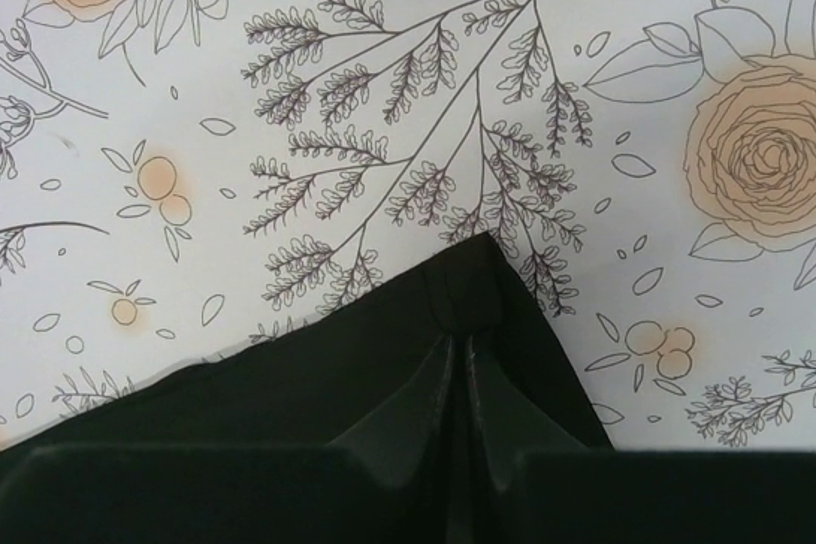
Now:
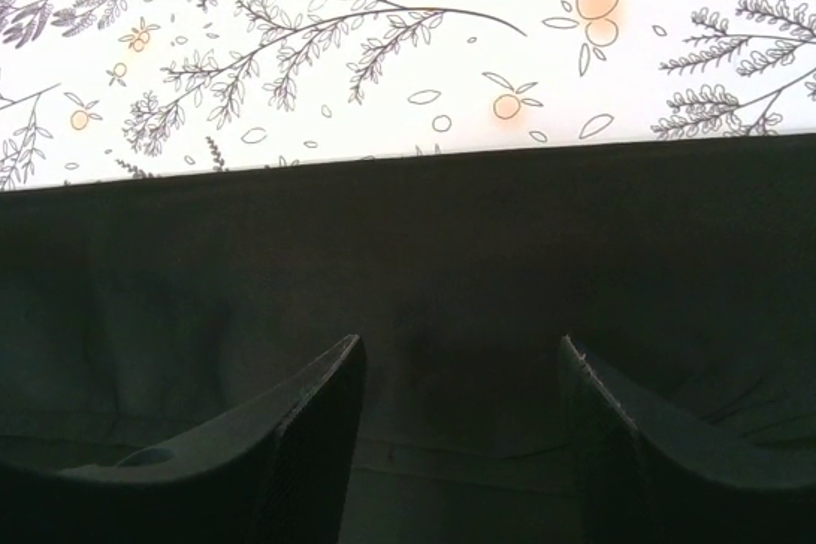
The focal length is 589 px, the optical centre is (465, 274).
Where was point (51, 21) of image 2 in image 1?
out of view
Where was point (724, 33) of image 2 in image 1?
[288, 179]
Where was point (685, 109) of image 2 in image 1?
[285, 269]
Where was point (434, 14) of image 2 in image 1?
[14, 234]
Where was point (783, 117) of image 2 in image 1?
[378, 251]
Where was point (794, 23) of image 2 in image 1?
[349, 148]
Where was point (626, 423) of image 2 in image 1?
on the gripper
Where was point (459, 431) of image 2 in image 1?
out of view
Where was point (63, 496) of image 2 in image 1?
on the gripper
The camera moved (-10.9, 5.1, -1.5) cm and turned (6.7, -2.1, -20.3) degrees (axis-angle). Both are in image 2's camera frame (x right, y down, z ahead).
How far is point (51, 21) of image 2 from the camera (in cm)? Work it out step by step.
Match in image 1: out of view, so can't triangulate
Depth ≈ 24.0 cm
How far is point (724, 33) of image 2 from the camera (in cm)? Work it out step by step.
Match in image 1: (288, 179)
Lens distortion: small
Corrected for the turn = (288, 179) rotated by (-6.7, 2.1, 20.3) degrees = (344, 198)
Shift in x = 344 − 724 = -380 px
Pixels from centre = 344 − 465 = -121 px
Depth = (focal length × move right − pixels from centre × move ahead) / shift = (589 × (-10.9) − (-121) × (-1.5)) / (-380) = (-6420.1 − 181.5) / (-380) = -6601.6 / (-380) = 17.4 cm
